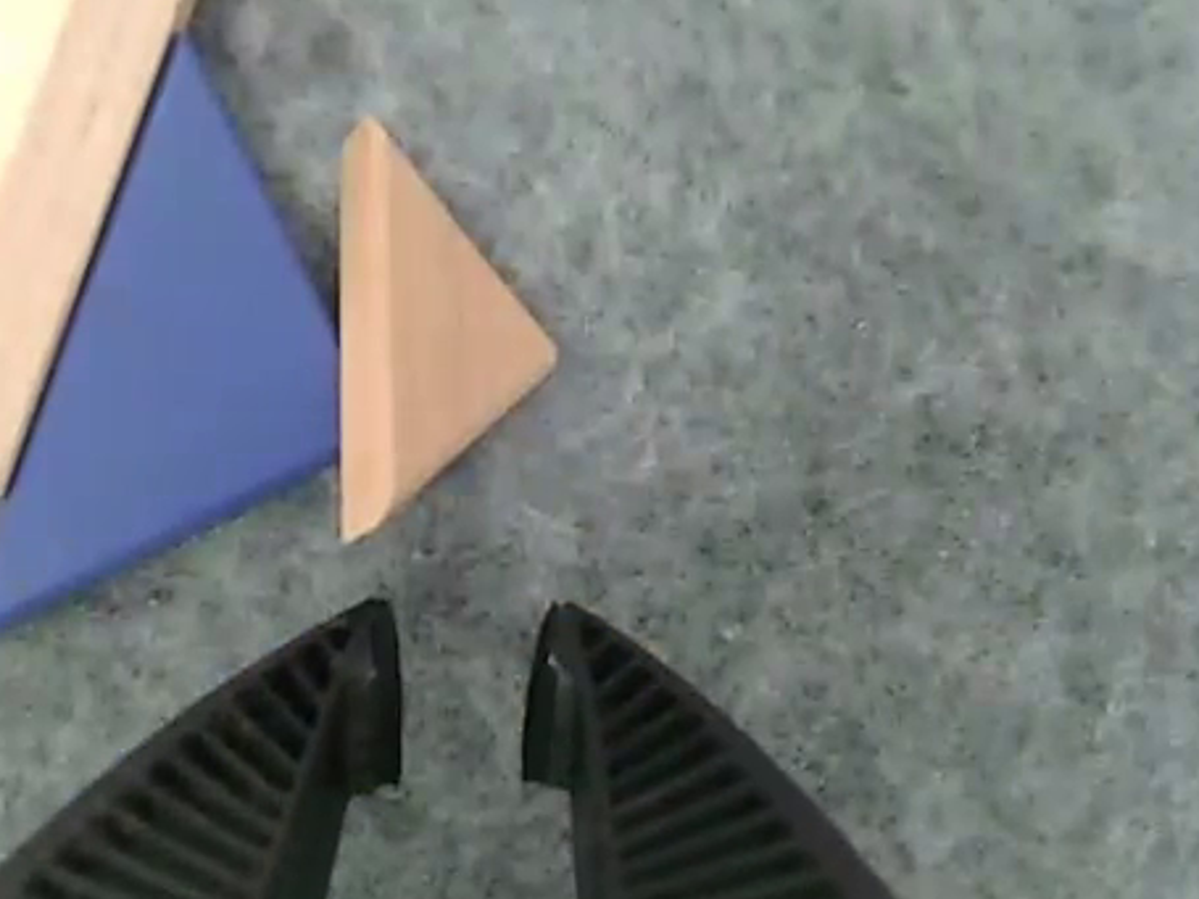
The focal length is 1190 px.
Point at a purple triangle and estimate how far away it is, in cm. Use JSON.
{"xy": [167, 362], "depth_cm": 12.7}
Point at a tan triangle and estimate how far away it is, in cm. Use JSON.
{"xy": [415, 336], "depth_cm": 12.5}
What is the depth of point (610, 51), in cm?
14.3
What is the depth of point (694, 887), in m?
0.089
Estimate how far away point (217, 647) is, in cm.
13.3
